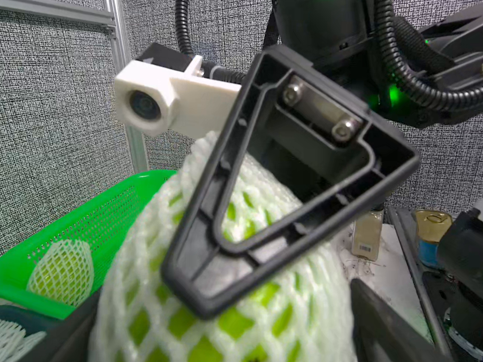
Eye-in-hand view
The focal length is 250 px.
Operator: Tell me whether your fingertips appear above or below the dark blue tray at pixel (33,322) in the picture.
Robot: In the picture, the fingertips are above the dark blue tray at pixel (33,322).
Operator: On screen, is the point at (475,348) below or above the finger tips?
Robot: In the photo, the point at (475,348) is below the finger tips.
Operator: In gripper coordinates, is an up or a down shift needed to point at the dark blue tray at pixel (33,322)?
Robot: You'd move down.
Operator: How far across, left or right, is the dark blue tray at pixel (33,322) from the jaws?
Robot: About 228 millimeters to the left, I think.
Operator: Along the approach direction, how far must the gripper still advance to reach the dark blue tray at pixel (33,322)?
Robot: Roughly 109 millimeters ahead of the tips.
